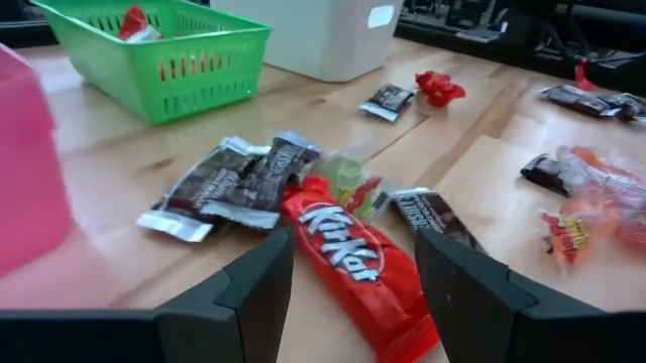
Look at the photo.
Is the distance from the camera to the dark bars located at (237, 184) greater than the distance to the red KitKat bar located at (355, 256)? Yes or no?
yes
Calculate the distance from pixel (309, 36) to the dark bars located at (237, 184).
It comes to 20.4 cm.
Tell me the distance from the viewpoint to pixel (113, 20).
Somewhere near 28.2 cm.
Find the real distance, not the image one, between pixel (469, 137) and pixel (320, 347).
Roughly 20.8 cm.
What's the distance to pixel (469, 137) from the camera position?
I'd estimate 25.6 cm.
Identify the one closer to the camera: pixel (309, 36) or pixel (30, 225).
Pixel (30, 225), by the look of it.
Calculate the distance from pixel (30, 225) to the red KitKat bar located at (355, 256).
Around 12.0 cm, point to point.
